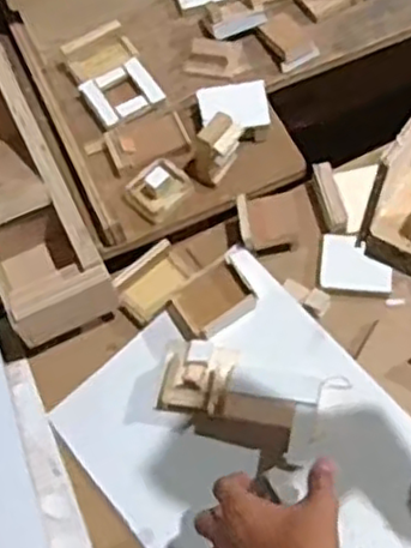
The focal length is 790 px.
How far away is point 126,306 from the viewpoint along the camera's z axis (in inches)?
33.00

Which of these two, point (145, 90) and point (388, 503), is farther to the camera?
point (145, 90)

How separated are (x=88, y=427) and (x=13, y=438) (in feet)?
0.240

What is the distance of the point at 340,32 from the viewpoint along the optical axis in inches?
38.88

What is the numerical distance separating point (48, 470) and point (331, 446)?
275 mm

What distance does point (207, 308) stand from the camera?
2.686 feet

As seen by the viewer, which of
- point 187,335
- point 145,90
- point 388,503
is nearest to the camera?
point 388,503

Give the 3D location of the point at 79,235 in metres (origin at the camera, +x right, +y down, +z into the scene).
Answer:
(-0.123, -0.038, 0.776)

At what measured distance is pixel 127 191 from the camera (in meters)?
0.880

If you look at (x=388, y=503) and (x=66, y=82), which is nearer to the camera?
(x=388, y=503)

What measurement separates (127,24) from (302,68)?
0.761 ft

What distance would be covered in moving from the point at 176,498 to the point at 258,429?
0.331 feet

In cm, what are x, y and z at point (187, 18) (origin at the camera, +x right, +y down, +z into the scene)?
(-2.4, -33.6, 101.5)

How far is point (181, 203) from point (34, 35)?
30.6 cm

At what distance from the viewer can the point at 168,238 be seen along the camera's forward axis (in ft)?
2.888

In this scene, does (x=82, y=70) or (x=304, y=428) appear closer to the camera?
(x=304, y=428)

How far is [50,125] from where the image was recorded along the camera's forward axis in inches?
36.17

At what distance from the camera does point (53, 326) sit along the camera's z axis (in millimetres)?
793

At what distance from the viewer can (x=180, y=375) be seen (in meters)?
0.801

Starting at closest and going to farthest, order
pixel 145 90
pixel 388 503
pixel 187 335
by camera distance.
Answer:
pixel 388 503 → pixel 187 335 → pixel 145 90

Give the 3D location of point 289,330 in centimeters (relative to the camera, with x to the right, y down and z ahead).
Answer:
(8.6, 5.7, 81.4)

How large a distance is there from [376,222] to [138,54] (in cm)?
66.1

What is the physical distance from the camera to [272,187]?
2.924 ft
